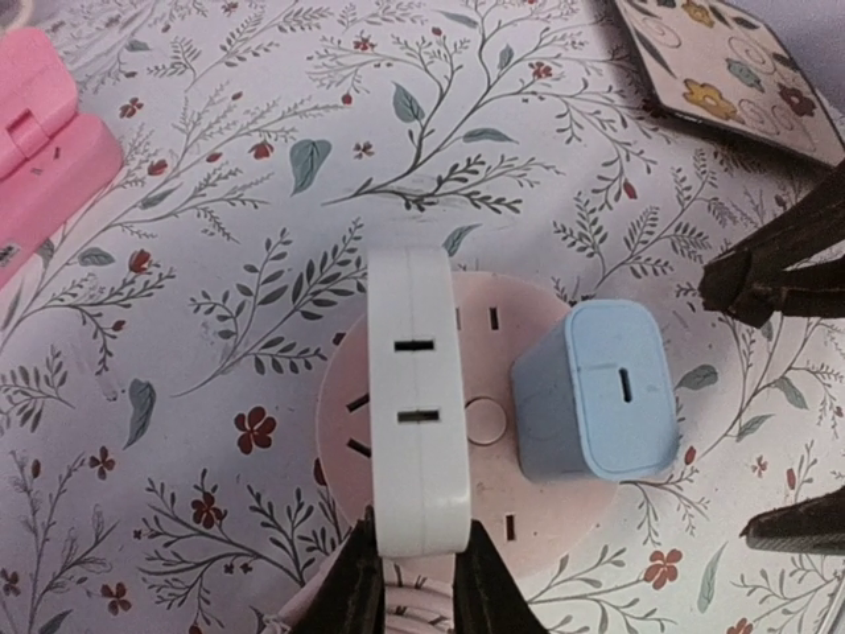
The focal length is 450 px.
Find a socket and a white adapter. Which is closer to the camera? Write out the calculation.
Socket: at (535, 522), depth: about 12.0 cm
White adapter: at (417, 422), depth: about 7.4 cm
Compare the depths: 7.4 < 12.0
Closer: white adapter
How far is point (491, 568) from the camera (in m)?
0.071
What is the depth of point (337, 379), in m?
0.149
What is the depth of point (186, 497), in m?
0.141
